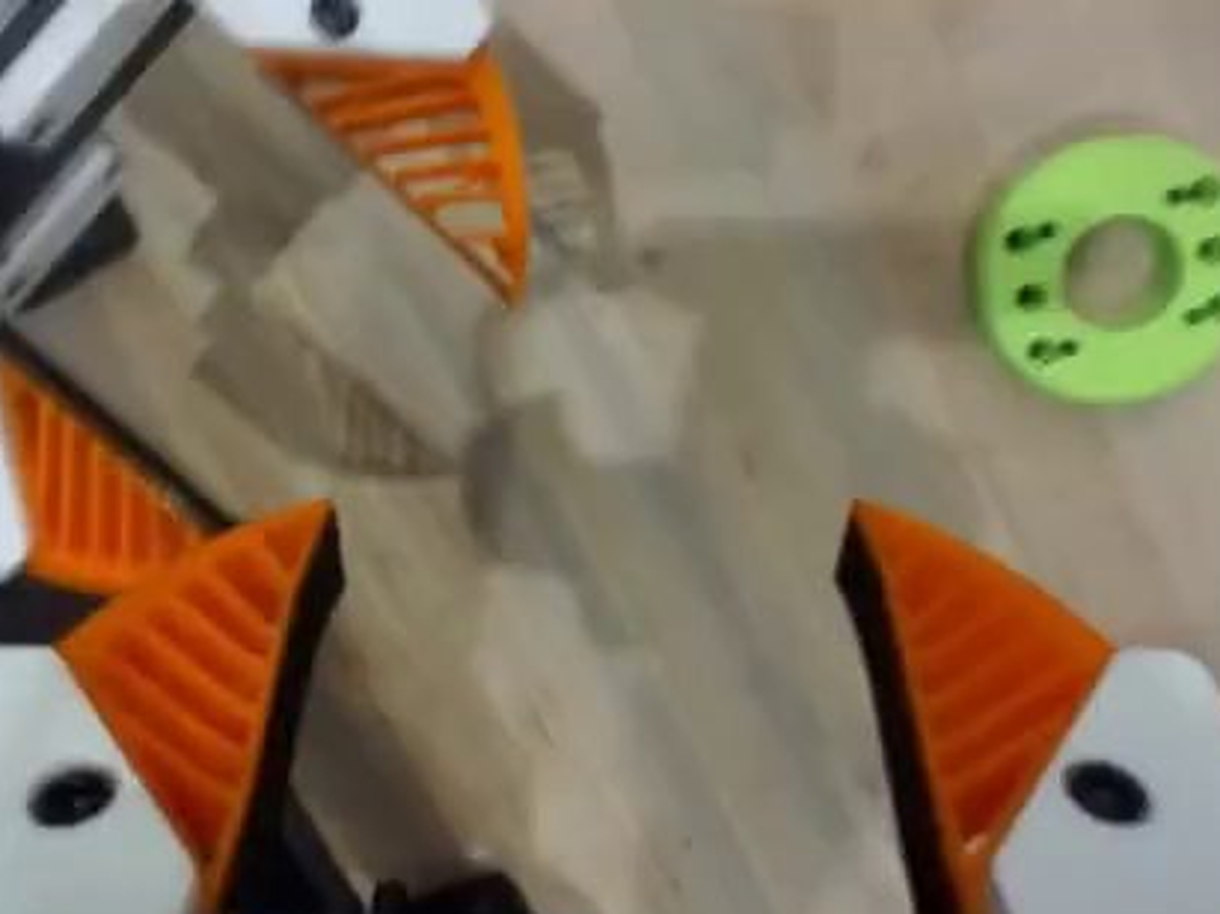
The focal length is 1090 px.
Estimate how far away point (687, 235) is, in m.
0.394
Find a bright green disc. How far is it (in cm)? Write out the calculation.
Pixel: (1114, 179)
Endpoints: (1119, 137), (1119, 402)
Size in pixels = 402 - 137 = 265 px
Real size ≈ 8.5 cm
Depth = focal length · real size / size in pixels = 1090 · 8.5 / 265 = 35.0 cm
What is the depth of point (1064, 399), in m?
0.384
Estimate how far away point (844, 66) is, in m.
0.373
